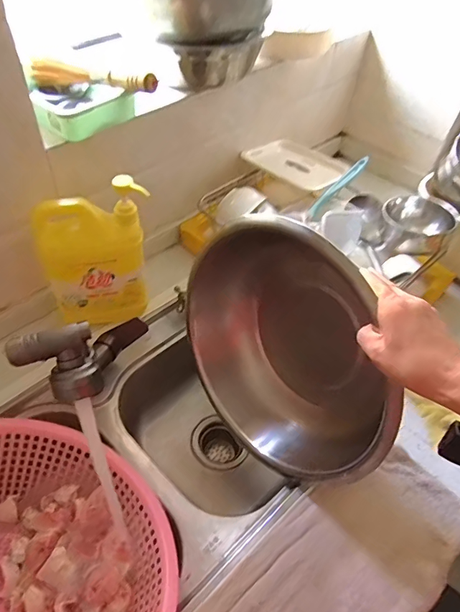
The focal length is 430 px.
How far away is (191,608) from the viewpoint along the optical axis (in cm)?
44.8

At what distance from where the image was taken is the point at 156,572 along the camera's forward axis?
0.452 metres

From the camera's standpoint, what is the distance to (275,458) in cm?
59.5

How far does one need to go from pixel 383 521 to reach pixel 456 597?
914 mm

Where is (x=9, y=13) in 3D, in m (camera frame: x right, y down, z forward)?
(-0.523, -0.686, 1.050)

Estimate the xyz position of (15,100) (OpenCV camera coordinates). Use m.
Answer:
(-0.266, -0.251, 0.537)

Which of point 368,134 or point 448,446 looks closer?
point 448,446

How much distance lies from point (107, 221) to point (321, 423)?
419 millimetres

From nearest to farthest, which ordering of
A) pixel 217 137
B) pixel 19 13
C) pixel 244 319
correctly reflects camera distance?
pixel 244 319 < pixel 217 137 < pixel 19 13

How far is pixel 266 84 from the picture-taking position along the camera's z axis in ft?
2.881

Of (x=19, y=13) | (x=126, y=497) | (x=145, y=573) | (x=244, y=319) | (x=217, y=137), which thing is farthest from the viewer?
(x=19, y=13)

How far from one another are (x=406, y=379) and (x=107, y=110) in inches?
20.50

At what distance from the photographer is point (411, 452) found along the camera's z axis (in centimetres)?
62.9

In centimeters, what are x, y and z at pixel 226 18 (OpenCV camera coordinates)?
(-0.8, -41.8, 67.3)

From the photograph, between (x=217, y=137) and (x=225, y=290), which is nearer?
(x=225, y=290)

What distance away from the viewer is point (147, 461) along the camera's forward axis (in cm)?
59.6

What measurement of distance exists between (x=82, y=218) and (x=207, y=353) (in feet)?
0.861

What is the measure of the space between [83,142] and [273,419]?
1.602 ft

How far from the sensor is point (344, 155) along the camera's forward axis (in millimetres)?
1165

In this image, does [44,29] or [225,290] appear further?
[44,29]

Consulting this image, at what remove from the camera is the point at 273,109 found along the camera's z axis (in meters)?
0.947

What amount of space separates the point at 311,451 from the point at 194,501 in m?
0.243

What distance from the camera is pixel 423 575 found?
498 mm
